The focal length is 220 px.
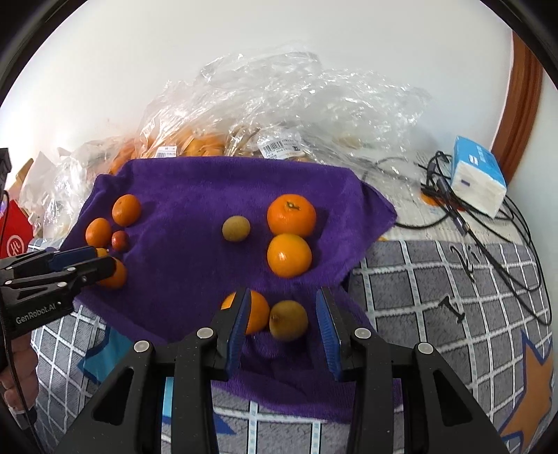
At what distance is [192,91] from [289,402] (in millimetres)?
382

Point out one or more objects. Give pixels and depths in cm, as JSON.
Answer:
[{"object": "yellowish fruit", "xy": [288, 320], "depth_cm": 12.7}]

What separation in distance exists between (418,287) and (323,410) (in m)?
0.12

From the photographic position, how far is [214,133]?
28.6 cm

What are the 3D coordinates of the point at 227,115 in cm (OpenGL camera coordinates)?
(-8.3, 18.4, -27.9)

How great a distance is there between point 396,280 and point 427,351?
111 mm

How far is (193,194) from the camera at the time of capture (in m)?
0.24

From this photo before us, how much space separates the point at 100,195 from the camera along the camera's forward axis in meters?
0.22

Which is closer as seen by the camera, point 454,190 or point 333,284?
point 333,284

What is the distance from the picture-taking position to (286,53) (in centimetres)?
23.8

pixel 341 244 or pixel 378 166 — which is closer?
pixel 341 244

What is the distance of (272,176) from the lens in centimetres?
22.6

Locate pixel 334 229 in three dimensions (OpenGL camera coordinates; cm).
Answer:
(4.3, 0.7, -17.7)

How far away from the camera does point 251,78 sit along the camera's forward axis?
254 mm

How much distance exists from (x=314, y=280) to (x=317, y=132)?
0.624 feet

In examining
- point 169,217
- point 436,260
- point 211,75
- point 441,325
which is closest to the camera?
point 441,325

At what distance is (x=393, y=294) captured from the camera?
15.7 centimetres

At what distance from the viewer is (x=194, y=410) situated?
40 mm
